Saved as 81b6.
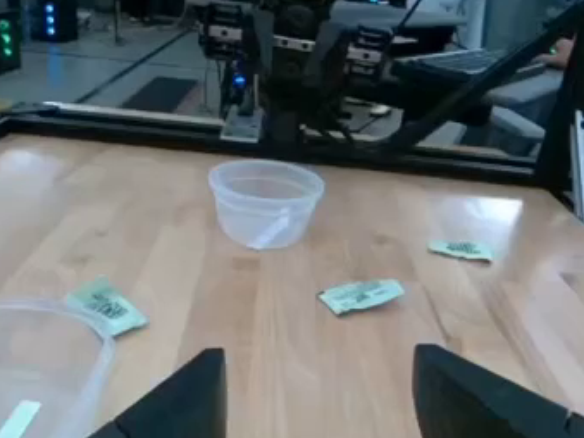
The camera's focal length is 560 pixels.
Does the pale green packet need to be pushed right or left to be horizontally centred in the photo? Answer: right
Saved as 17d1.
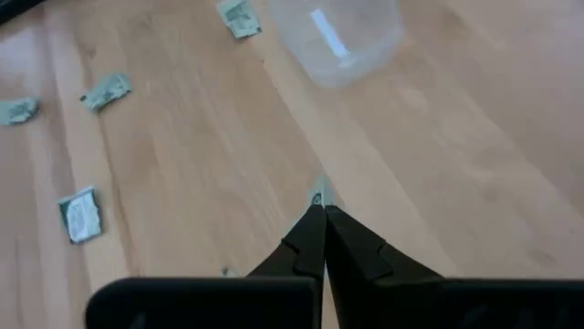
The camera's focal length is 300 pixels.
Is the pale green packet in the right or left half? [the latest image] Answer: left
